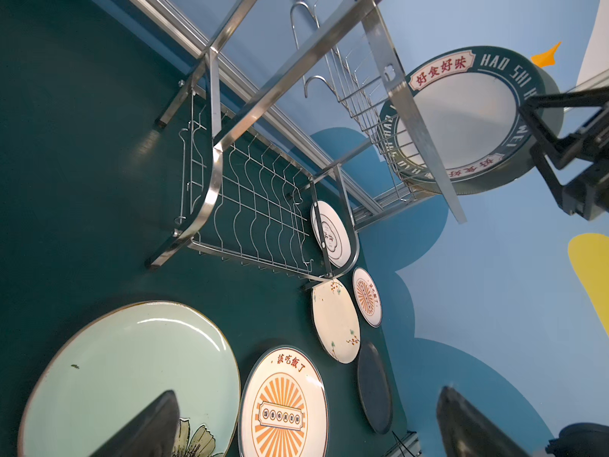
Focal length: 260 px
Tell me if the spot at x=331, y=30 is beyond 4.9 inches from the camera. yes
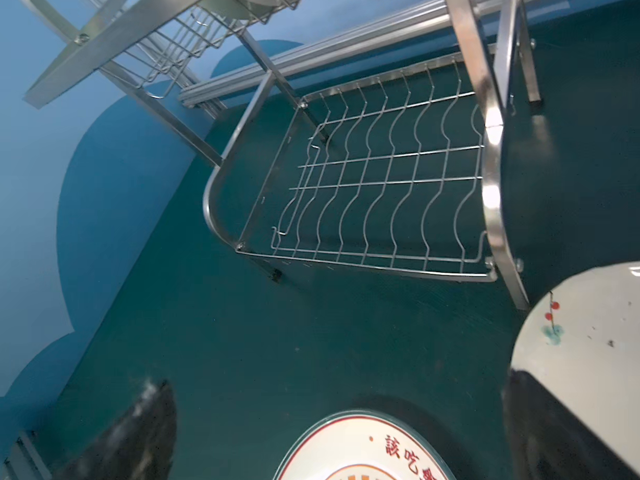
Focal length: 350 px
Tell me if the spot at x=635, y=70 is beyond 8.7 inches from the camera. yes
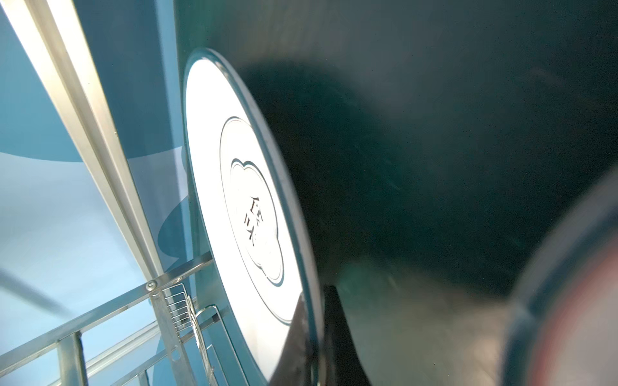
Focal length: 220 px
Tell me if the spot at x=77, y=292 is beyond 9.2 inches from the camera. yes
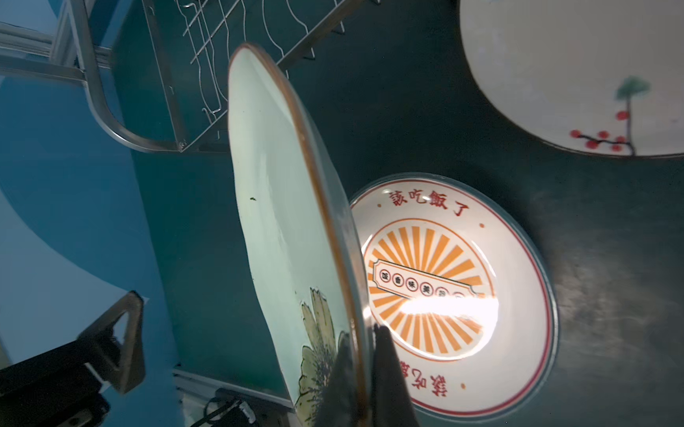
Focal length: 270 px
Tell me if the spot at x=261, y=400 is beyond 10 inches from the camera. yes
